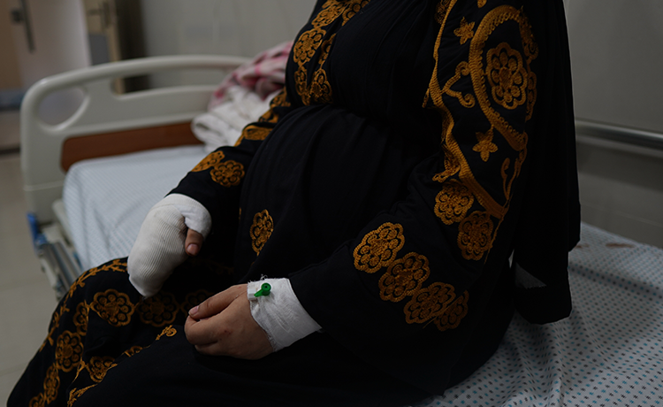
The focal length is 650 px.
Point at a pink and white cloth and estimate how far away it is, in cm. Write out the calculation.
Position in the image: (242, 97)
Opposite edges: (202, 142), (292, 42)
Size in the image = sqrt((292 - 202)^2 + (142 - 42)^2) = 135 px
Physical size: about 35.5 cm
Distance = focal length * physical size / size in the image = 650 * 35.5 / 135 = 170.9 cm
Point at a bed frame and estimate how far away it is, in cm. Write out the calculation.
Position in the image: (100, 139)
Opposite edges: (29, 222), (179, 56)
Size in the image = sqrt((179 - 29)^2 + (222 - 56)^2) = 224 px
Physical size: about 61.4 cm
Distance = focal length * physical size / size in the image = 650 * 61.4 / 224 = 178.2 cm
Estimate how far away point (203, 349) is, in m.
0.85
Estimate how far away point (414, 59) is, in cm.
87.1
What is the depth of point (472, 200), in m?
0.82
